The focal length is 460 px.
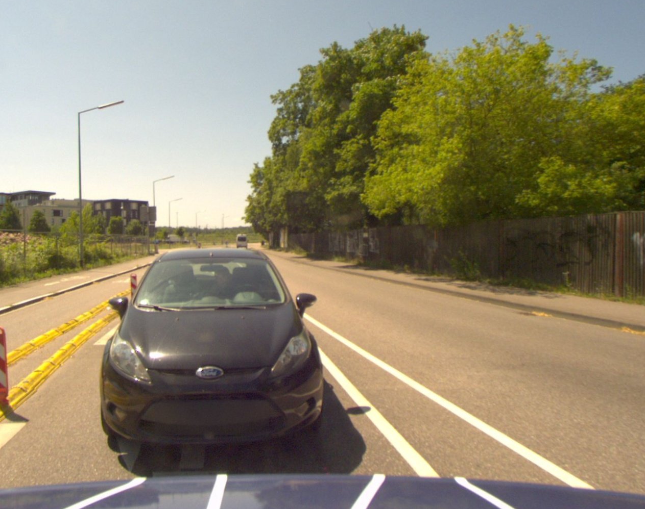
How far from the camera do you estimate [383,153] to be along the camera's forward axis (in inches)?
858

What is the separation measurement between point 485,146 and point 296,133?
21.3 meters

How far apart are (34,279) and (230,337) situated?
53.1 feet

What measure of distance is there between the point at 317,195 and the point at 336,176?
162 centimetres

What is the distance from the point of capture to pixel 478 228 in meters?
17.6

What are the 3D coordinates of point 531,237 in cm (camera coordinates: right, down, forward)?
(583, -53, 1527)

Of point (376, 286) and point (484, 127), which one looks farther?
point (376, 286)

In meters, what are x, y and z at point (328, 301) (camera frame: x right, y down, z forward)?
(0.01, 1.26, 12.82)

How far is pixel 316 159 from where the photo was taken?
26.3 m

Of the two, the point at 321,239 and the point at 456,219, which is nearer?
the point at 456,219

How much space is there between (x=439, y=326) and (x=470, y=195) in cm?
755

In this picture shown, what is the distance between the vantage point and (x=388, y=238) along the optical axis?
956 inches

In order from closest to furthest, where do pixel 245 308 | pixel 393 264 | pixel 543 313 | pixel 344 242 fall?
pixel 245 308
pixel 543 313
pixel 393 264
pixel 344 242

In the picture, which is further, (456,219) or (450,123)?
(456,219)

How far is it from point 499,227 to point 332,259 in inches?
619

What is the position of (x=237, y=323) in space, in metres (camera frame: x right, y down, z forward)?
(-0.75, 0.58, 3.89)

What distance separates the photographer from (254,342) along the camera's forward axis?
3.48 metres

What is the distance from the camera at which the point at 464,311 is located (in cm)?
1197

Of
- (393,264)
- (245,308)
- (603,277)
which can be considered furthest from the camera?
(393,264)

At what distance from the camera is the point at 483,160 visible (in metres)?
15.8

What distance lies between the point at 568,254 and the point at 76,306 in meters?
13.2

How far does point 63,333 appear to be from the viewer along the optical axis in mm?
7455

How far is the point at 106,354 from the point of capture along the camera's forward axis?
11.0 feet
